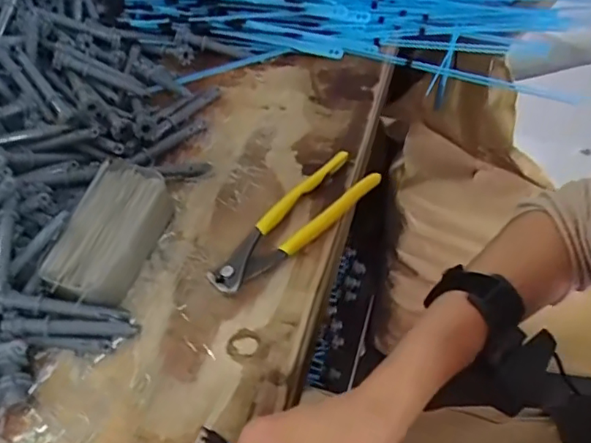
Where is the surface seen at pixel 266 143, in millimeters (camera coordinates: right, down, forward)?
(-28, -76, 532)

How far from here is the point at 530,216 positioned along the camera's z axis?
41.5 cm

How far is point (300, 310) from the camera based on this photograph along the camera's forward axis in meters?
0.418

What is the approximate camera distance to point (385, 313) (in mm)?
1108

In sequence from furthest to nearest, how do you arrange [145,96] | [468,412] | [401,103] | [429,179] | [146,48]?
1. [429,179]
2. [401,103]
3. [146,48]
4. [145,96]
5. [468,412]

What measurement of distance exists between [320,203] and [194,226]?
112mm

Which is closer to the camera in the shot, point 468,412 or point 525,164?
point 468,412

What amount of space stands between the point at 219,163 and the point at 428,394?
296mm

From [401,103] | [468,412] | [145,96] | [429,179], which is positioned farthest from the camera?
[429,179]

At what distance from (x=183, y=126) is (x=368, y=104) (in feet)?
0.616

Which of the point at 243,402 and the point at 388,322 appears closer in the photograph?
the point at 243,402

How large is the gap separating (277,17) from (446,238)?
1.778ft

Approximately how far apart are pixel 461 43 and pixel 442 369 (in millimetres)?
385

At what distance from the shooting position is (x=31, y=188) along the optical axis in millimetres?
454

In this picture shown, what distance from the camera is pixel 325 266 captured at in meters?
0.446

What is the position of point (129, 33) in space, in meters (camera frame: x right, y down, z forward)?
(-0.189, -0.214, 0.623)

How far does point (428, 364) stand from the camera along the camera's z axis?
0.339 metres

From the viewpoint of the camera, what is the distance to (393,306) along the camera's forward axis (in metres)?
1.096

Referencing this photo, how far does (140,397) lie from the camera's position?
38.8 cm

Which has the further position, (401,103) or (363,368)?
(363,368)

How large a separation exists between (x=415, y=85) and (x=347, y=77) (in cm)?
23.7

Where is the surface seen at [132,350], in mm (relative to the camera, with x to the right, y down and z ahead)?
(-123, 97, 411)

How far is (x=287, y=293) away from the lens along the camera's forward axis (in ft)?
1.387
